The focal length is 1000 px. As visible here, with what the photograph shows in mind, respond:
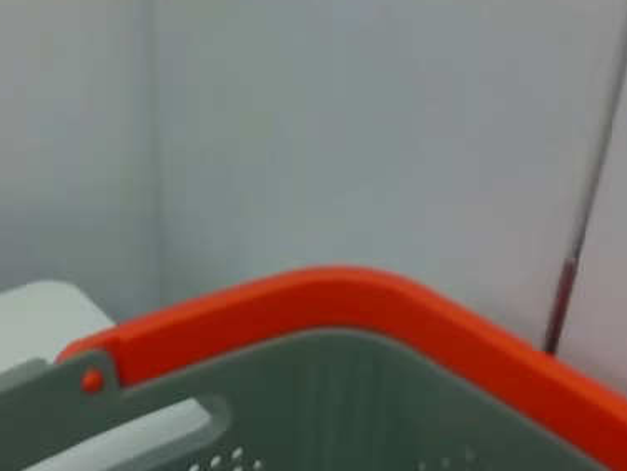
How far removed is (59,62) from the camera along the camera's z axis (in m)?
0.749

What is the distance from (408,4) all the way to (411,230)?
11.5 cm

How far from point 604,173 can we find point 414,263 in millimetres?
140

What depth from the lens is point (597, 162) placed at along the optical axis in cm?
42.1

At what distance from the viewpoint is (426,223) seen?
523mm

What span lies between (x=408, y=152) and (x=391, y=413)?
0.154 metres

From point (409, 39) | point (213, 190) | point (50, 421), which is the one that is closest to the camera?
point (50, 421)

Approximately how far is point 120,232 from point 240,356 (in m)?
0.468

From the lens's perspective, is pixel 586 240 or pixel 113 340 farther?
pixel 586 240

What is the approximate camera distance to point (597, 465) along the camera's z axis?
35.5cm

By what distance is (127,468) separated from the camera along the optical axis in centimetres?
39.0

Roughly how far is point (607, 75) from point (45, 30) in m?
0.457

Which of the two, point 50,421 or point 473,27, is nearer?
point 50,421

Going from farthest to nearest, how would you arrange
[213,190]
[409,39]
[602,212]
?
[213,190], [409,39], [602,212]

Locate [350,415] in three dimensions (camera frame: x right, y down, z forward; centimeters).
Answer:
(1.6, 7.6, 42.6)

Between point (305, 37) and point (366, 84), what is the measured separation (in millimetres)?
61

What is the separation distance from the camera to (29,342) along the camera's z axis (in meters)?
0.669

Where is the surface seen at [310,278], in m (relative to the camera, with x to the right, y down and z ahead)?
(-0.001, 0.017, 0.403)

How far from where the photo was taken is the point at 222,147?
2.286 ft

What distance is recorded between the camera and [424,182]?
51.6 centimetres

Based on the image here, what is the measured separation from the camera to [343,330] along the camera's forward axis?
408 millimetres

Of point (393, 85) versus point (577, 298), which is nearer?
point (577, 298)

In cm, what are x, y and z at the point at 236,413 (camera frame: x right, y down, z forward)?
(-3.1, 7.2, 40.2)
